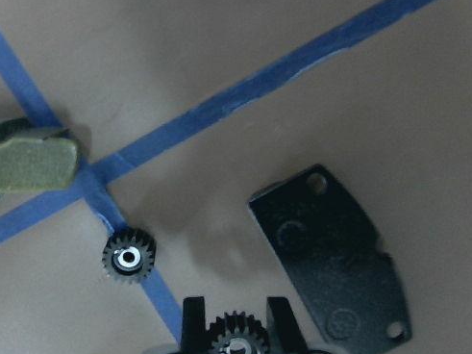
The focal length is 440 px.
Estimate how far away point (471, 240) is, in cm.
19.1
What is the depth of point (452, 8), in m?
0.171
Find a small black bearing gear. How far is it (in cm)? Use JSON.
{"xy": [128, 255], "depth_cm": 18.4}
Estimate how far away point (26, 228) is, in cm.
18.5
